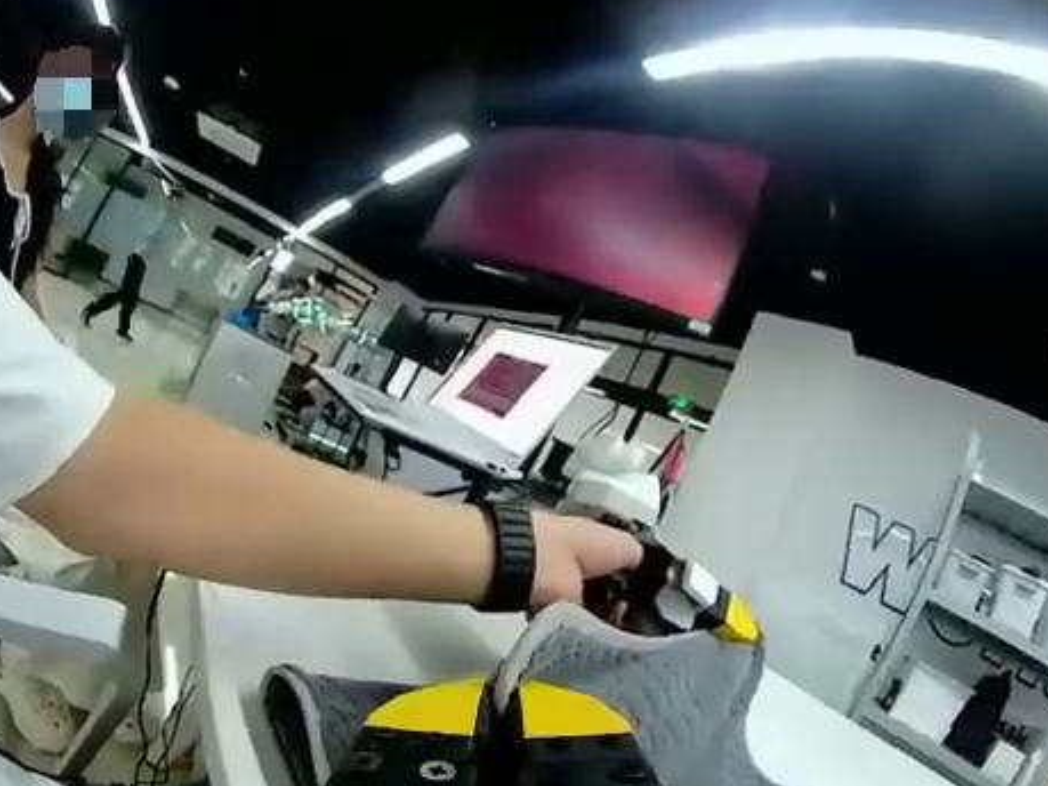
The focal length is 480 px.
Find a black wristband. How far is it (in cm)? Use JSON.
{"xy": [512, 556], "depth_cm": 25.8}
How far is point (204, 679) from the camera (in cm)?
17.9
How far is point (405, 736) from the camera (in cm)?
8.1
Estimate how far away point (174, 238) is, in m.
4.418
